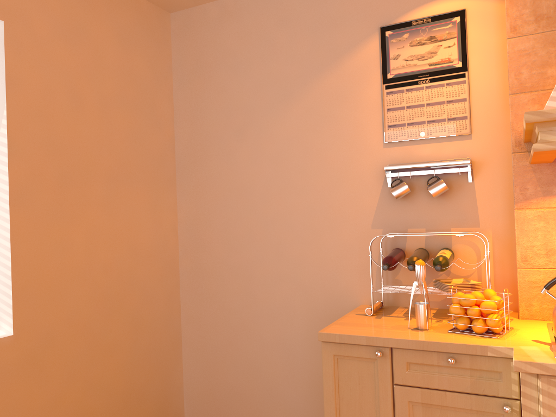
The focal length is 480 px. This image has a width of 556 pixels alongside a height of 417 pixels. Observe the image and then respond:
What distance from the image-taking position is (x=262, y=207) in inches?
111

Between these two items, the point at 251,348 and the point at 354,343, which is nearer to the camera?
the point at 354,343

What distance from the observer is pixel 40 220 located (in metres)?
2.21

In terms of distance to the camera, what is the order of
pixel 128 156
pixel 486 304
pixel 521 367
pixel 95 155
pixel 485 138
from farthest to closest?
pixel 128 156, pixel 95 155, pixel 485 138, pixel 486 304, pixel 521 367

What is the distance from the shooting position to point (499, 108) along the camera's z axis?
2253 millimetres

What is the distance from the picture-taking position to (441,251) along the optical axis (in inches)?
89.4

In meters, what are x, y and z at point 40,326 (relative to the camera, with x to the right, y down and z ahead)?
(-1.08, 0.53, 2.19)

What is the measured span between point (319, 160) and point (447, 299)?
0.97 m

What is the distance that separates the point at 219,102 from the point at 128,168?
0.68 meters

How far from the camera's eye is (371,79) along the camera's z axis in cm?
253

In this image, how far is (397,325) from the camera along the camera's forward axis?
6.76 feet

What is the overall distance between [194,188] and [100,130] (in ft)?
2.30

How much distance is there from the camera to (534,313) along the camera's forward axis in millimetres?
2061

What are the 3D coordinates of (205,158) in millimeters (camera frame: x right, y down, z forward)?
(-451, -309, 2997)

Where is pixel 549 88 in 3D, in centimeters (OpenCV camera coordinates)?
(114, -51, 203)

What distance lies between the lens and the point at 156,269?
2.90m

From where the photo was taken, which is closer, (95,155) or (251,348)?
(95,155)

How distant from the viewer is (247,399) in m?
2.87

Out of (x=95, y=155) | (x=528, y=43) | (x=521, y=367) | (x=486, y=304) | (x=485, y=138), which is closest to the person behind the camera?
(x=521, y=367)

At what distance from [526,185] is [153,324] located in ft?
6.96

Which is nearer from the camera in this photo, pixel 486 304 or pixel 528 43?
pixel 486 304

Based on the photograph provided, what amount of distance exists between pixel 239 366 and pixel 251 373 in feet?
0.27

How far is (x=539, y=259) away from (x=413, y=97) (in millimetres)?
965
